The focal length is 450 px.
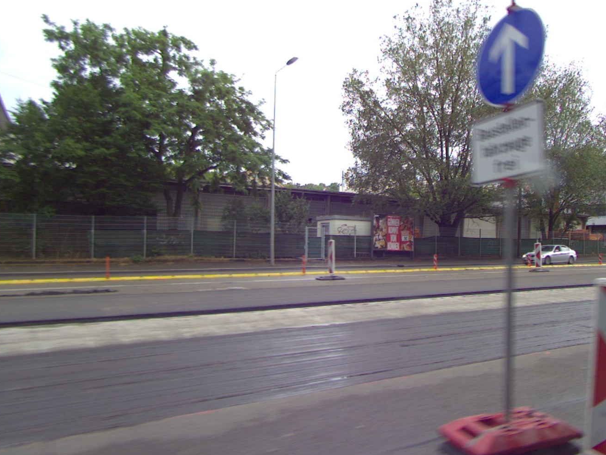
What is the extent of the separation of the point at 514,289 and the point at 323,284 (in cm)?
537

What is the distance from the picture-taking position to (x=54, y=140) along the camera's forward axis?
24196 millimetres

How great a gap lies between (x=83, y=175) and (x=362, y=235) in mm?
17601

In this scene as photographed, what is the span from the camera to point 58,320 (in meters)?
7.49

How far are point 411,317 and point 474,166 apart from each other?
541 centimetres

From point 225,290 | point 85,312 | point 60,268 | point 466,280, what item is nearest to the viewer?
point 85,312

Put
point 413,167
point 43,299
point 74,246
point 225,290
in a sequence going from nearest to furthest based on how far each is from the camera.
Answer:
point 43,299, point 225,290, point 74,246, point 413,167

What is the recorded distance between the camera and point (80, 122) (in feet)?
74.3

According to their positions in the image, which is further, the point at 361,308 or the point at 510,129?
the point at 361,308

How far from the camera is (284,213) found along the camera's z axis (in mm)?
29804

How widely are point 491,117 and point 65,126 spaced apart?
24508 millimetres

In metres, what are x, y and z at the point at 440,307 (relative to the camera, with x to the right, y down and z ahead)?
(2.90, 1.62, 9.35)

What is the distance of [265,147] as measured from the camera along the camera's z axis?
86.9ft

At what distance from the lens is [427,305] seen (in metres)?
9.56

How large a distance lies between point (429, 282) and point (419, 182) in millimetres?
19248

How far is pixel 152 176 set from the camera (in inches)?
994

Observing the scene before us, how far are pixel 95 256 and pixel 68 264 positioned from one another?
265 centimetres

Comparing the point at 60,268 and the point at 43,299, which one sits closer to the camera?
the point at 43,299

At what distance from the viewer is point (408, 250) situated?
110 feet

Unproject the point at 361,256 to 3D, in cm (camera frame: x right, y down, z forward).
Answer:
(421, 195, 3170)

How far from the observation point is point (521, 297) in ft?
36.1

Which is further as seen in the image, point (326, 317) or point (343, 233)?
point (343, 233)

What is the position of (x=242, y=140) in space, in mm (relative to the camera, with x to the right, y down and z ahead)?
(-3214, -4484, 24661)
